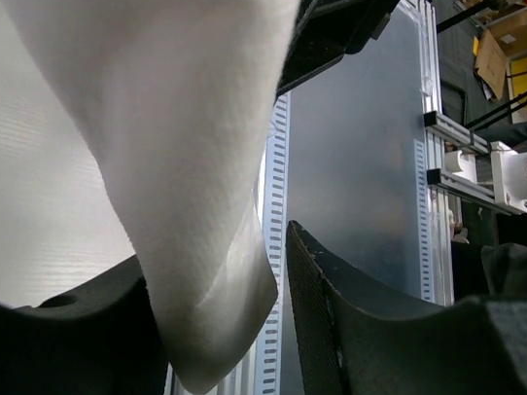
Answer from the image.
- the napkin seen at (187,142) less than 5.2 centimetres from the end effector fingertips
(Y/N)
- N
